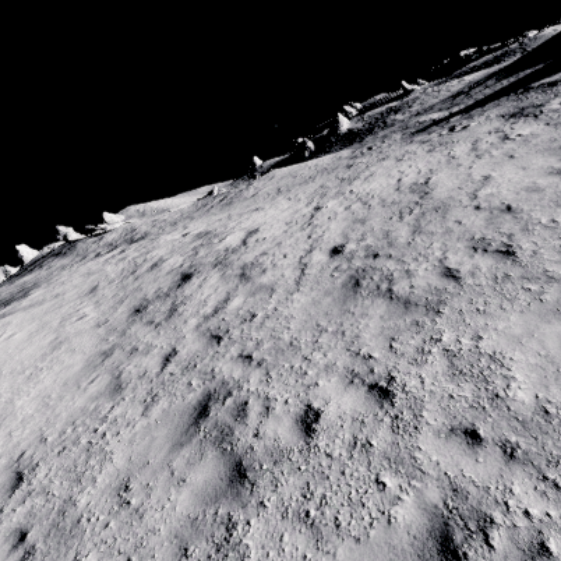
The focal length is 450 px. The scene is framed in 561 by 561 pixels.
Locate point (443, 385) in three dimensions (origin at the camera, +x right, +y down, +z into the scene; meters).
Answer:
(2.09, 1.34, 5.96)

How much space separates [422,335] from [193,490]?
396 cm

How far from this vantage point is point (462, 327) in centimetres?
691

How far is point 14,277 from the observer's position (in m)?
42.4

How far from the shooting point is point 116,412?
26.4ft

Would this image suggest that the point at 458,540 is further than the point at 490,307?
No

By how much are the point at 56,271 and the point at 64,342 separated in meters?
20.0

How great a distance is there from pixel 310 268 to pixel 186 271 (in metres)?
5.42

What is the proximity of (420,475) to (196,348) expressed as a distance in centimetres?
555

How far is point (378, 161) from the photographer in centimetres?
2241

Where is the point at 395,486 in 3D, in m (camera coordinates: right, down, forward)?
(1.19, 2.13, 4.88)

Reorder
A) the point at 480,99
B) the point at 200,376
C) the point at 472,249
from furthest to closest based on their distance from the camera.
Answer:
the point at 480,99 > the point at 472,249 > the point at 200,376

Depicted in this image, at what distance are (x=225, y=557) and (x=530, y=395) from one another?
12.5 feet

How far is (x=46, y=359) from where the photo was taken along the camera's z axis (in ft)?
36.4

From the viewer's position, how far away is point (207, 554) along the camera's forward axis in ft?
16.1

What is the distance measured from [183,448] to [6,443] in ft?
13.4

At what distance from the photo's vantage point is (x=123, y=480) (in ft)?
21.0

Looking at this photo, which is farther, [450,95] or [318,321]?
[450,95]

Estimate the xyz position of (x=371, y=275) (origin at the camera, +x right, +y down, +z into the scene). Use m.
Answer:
(1.93, -0.13, 9.62)

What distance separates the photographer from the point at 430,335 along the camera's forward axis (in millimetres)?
7007

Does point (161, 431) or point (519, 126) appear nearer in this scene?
point (161, 431)

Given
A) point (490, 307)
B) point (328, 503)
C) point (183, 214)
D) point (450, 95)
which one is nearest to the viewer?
point (328, 503)

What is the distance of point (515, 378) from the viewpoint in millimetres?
5631
